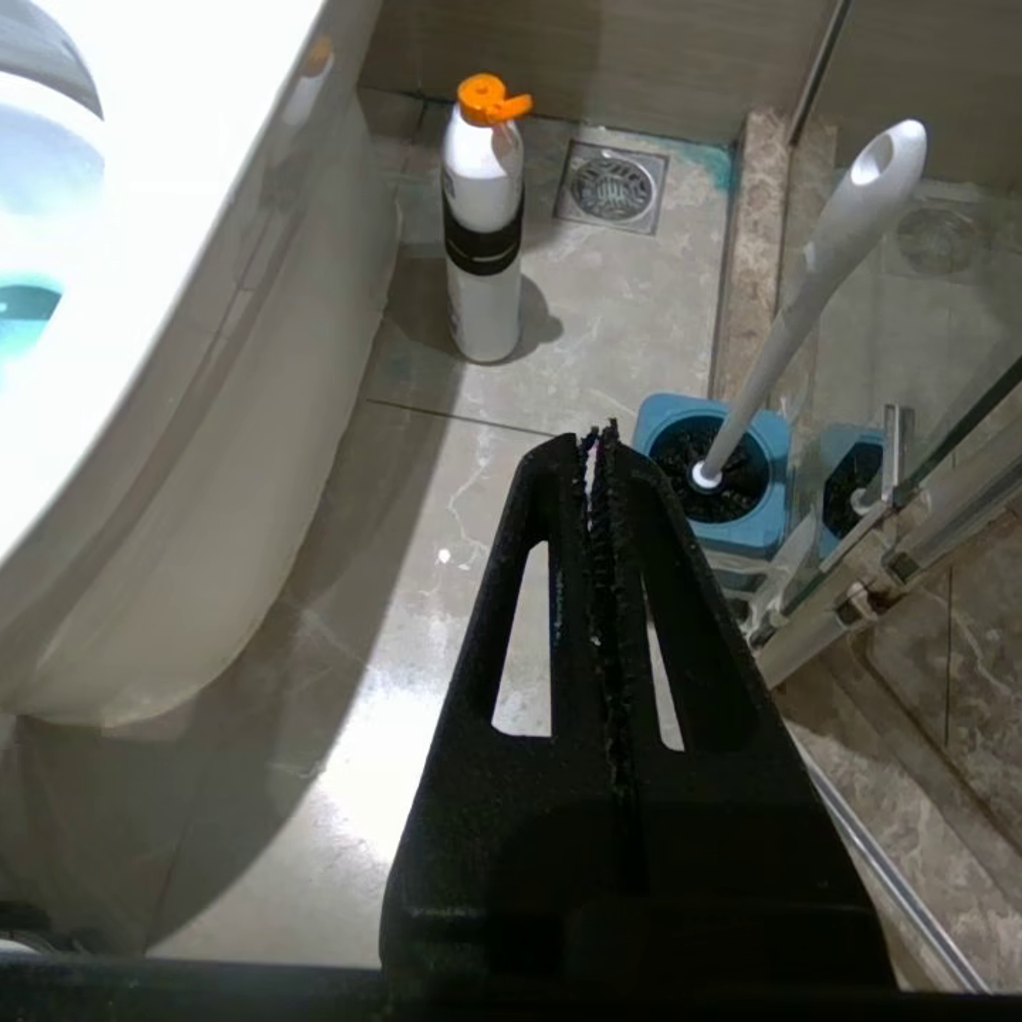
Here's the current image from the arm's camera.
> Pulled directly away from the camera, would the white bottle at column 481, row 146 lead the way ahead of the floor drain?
No
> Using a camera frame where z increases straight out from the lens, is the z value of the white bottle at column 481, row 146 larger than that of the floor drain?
No
